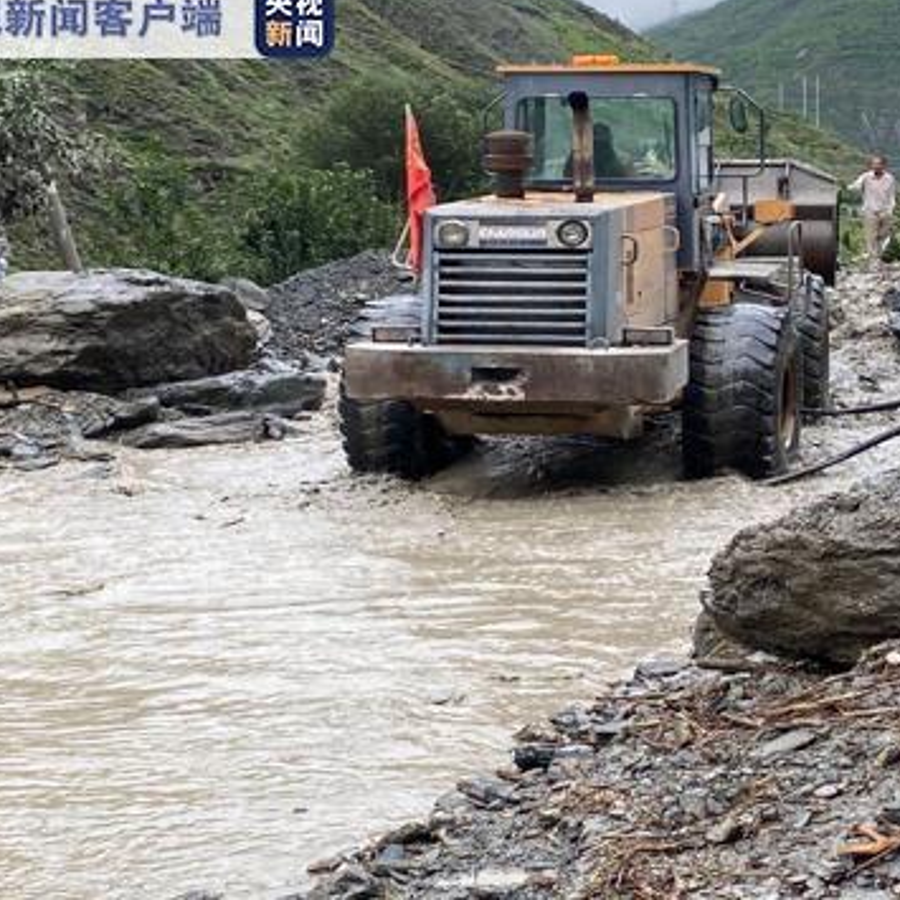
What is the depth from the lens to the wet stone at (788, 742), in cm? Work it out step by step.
Edge pixels: (752, 756), (816, 732)
True span across the line of sight ≈ 15.7 cm
Span in pixels = √((816 − 752)² + (756 − 732)²) = 68 px
Focal length ≈ 1920 px
Depth = focal length × true span ÷ span in pixels = 1920 × 15.7 ÷ 68 = 443.3 cm
